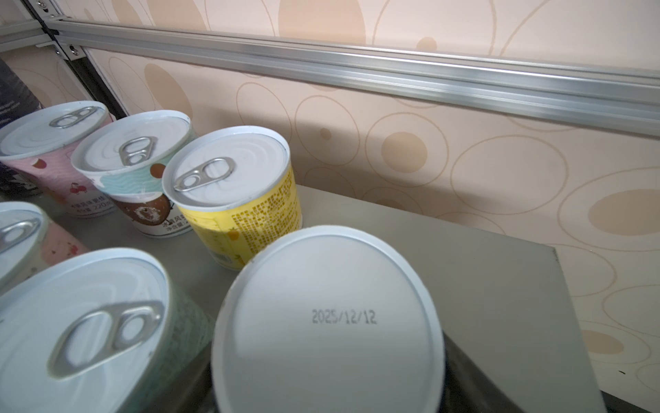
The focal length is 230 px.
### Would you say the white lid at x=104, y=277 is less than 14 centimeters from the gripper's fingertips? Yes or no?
Yes

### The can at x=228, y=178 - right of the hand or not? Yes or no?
No

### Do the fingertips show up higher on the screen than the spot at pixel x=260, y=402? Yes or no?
Yes

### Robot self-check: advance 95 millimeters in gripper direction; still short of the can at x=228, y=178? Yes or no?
No

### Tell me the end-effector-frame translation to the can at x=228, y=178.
5.7 centimeters to the left / 4.0 centimeters up / 6.5 centimeters forward

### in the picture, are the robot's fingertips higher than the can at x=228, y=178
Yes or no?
No

